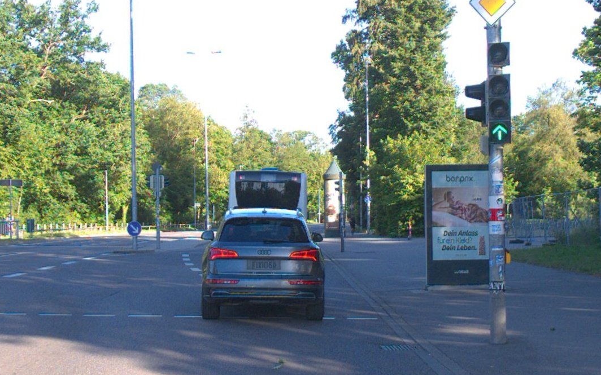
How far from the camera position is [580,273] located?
20.3 metres

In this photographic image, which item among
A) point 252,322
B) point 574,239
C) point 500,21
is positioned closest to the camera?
point 500,21

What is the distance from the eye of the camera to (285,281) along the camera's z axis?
12769 millimetres

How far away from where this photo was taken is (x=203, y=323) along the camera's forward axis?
1328 cm

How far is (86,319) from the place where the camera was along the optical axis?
1358 cm

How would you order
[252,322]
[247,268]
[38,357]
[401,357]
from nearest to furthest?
[38,357], [401,357], [247,268], [252,322]

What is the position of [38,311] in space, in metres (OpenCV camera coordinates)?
(-4.25, 1.92, 14.72)

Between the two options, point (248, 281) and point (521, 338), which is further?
point (248, 281)

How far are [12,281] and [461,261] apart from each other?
33.3ft

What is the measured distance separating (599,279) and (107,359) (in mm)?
11702

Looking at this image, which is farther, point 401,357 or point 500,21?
point 500,21

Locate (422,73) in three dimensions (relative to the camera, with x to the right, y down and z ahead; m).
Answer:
(9.90, -8.87, 74.53)

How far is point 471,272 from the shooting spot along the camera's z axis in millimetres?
18292

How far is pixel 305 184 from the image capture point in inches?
1126

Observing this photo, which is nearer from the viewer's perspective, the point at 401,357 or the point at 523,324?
the point at 401,357

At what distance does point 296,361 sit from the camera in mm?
9925

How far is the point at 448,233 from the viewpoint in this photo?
60.3 feet

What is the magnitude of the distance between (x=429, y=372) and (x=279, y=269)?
3969mm

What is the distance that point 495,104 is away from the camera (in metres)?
11.0

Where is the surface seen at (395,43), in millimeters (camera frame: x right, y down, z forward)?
(7848, -11279, 75418)

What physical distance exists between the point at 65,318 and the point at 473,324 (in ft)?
20.3

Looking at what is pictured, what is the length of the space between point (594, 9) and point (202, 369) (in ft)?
73.6

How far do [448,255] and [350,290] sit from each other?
7.58ft
